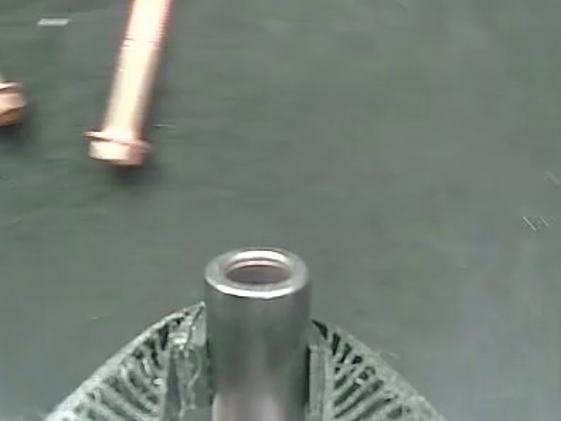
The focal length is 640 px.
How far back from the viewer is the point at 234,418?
4.73 inches

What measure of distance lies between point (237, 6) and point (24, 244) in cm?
13.6

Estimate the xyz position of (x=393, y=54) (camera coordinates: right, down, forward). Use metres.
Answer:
(0.046, -0.063, 0.264)

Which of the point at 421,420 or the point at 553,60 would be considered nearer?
the point at 421,420

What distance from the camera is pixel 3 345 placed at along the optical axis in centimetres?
27.3

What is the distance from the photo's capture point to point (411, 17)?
264 millimetres

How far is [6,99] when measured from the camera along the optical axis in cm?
26.7

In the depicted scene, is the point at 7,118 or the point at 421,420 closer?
the point at 421,420

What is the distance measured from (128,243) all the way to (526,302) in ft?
0.537

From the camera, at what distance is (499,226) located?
10.12 inches

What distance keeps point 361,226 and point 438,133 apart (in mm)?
48

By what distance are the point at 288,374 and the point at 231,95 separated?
172 mm

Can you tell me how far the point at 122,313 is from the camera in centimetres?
26.9

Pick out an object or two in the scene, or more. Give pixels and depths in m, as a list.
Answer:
- black table (499, 156): 0.258 m
- dark sleeve (258, 380): 0.117 m
- copper bolt (132, 67): 0.267 m

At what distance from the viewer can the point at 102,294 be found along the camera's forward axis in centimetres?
27.0

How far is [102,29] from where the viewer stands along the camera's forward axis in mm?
277

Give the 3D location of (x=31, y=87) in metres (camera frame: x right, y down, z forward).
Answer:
(-0.108, -0.053, 0.279)
